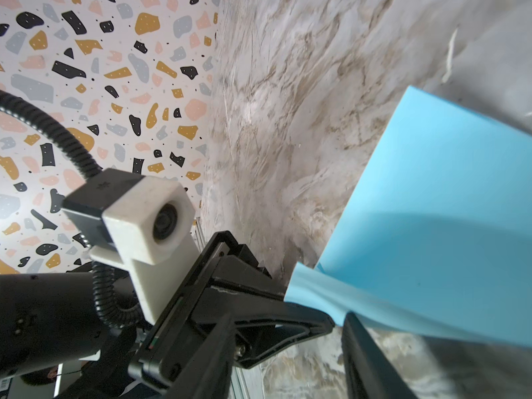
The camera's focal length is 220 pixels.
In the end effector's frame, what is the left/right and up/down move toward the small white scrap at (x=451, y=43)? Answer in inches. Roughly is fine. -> Right: 3 inches and up: 4 inches.
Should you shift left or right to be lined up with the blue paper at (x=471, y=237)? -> Right.
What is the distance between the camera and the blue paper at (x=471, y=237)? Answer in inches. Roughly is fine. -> 3 inches.
